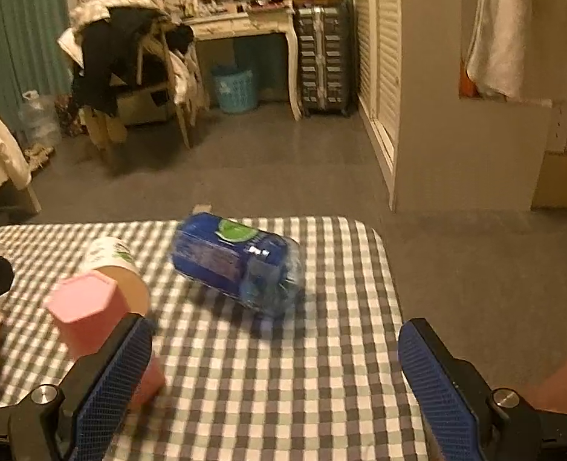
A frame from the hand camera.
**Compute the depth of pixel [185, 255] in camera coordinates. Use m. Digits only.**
0.324

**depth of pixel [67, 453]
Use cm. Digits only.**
5.8

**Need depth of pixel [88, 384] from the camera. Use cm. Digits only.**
7.5

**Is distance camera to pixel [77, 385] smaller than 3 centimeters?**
No.

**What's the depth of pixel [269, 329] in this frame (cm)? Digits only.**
31.1

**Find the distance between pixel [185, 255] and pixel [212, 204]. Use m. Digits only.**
1.224

